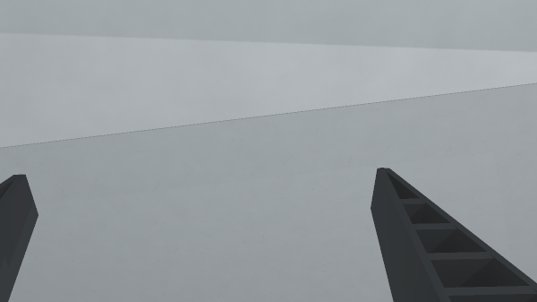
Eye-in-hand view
How far is the spot at pixel (31,109) beyond where the jaws currently end, along the gripper axis in cm?
26.0 cm

can u tell if the spot at pixel (31,109) is left or right of gripper
left

